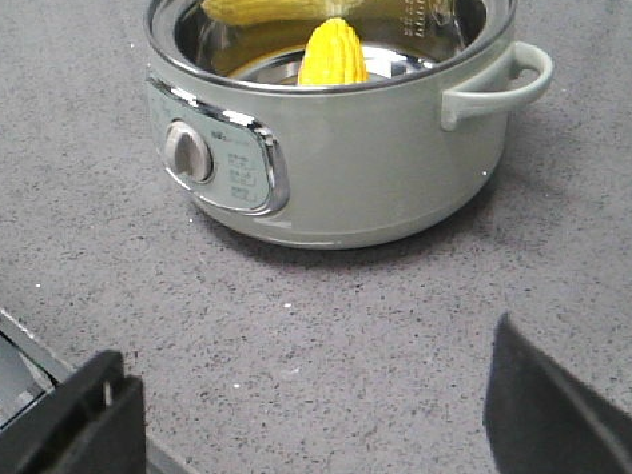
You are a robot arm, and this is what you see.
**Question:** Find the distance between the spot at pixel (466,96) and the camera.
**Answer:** 0.352 m

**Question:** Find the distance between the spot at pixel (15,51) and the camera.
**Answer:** 0.689 m

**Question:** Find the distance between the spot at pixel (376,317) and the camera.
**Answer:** 0.403 m

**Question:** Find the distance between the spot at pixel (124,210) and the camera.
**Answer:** 0.490 m

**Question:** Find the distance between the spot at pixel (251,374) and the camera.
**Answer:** 0.378 m

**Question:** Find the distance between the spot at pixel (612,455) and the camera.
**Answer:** 0.078 m

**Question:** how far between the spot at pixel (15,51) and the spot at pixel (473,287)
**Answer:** 0.550 m

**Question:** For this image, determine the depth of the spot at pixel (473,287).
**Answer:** 0.415 m

